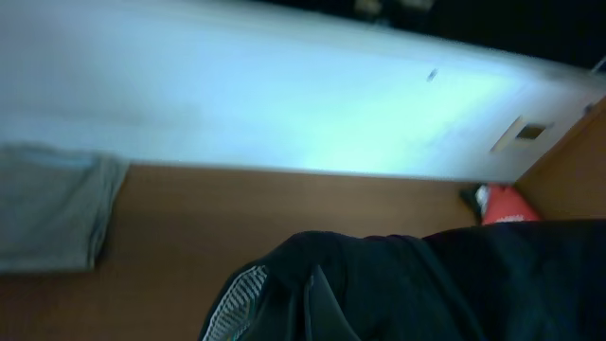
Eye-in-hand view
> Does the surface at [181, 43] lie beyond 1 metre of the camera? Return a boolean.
False
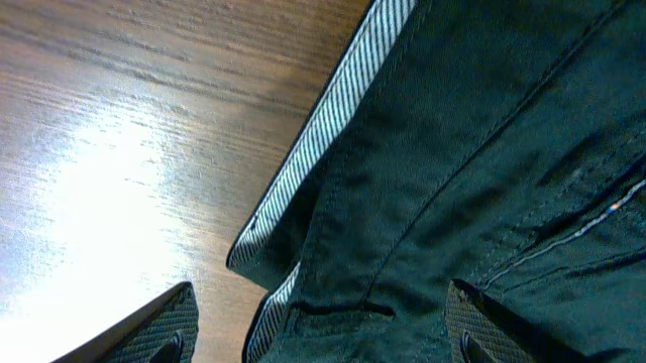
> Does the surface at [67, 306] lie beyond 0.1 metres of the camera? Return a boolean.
True
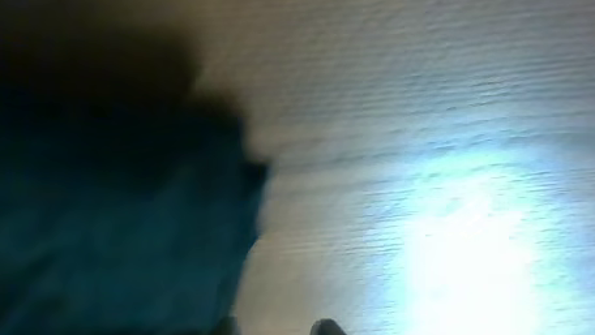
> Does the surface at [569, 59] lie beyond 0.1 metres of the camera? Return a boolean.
True
